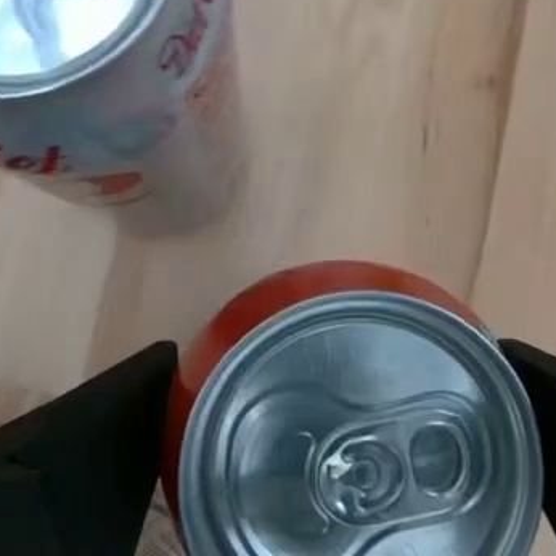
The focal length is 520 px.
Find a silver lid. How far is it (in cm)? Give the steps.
Location: (354, 436)
Edge pixels: (187, 423), (534, 423)
Size in the image = 534 - 187 = 347 px
Real size ≈ 5.3 cm
Distance from the camera = focal length * real size / size in the image = 520 * 5.3 / 347 = 7.9 cm
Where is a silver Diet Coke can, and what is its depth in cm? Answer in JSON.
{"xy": [57, 90], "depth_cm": 7.6}
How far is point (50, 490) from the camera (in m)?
0.061
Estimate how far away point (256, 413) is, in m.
0.077
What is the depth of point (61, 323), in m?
0.188
